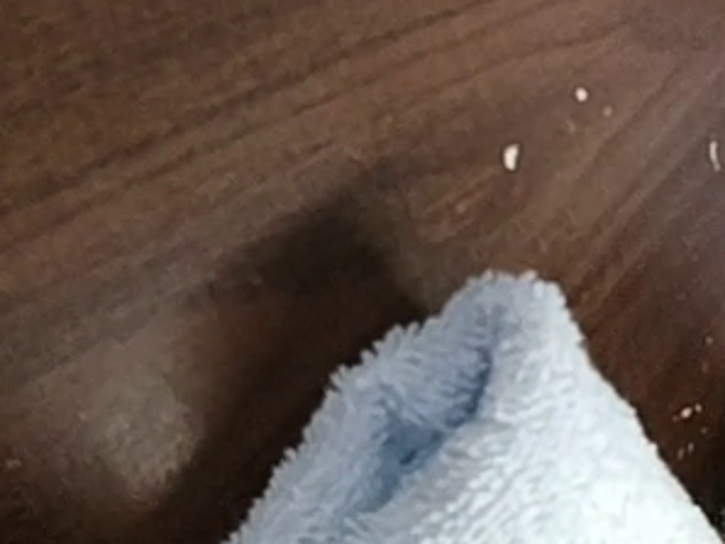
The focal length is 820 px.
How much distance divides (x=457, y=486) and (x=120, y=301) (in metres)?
0.041

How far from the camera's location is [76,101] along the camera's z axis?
8.2 centimetres

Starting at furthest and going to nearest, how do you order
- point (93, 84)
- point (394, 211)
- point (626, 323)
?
point (626, 323) > point (394, 211) > point (93, 84)

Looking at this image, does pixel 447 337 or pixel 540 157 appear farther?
pixel 540 157

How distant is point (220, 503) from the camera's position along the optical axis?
0.095 meters

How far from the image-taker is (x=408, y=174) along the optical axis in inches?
4.37

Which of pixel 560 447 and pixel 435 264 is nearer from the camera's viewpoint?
pixel 560 447

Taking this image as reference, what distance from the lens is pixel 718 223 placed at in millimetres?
166

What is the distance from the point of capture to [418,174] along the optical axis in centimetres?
11.2

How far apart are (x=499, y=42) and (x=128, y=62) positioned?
0.196 ft

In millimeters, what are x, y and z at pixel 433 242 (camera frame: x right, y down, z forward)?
(10, -4, 114)

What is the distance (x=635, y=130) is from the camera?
0.474 ft

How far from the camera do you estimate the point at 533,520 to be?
0.276 feet

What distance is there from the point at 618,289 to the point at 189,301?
0.084 meters

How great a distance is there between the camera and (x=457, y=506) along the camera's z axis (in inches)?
3.20

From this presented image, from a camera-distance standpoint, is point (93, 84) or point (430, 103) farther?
point (430, 103)

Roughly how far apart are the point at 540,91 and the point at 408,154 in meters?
0.030

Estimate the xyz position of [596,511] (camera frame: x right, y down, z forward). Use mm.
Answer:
(26, 28, 89)

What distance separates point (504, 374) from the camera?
0.087 meters

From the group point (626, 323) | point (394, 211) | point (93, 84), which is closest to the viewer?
point (93, 84)

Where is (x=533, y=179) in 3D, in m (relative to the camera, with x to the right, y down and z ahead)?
(0.027, -0.015, 0.127)

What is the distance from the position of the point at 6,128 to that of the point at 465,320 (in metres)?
0.055

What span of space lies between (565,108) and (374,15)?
0.136ft
